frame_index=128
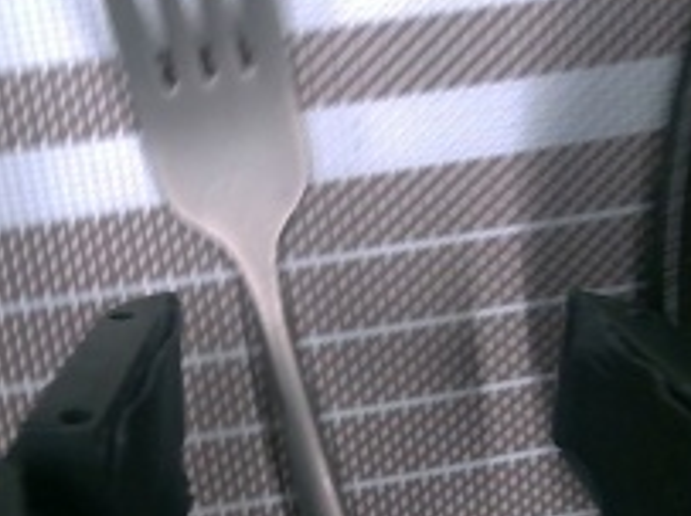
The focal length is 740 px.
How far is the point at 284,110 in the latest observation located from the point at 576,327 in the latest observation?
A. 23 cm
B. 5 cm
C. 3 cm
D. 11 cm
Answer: B.
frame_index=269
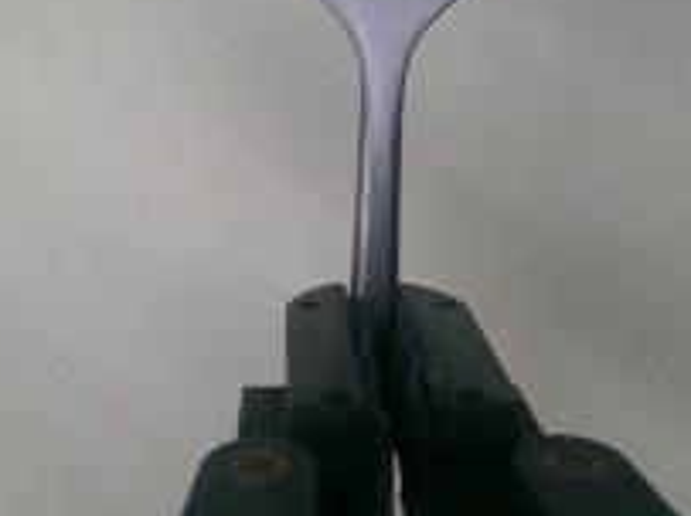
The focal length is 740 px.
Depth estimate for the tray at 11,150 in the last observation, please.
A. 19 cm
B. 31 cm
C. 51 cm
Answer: A.
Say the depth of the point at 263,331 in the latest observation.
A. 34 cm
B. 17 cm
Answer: B.
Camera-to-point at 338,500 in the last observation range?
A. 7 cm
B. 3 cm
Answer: A.
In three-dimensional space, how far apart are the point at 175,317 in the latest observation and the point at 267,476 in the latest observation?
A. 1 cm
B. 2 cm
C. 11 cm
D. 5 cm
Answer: C.
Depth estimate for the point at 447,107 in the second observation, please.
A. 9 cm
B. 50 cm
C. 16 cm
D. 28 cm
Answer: C.
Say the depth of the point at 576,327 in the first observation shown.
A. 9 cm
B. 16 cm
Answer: A.
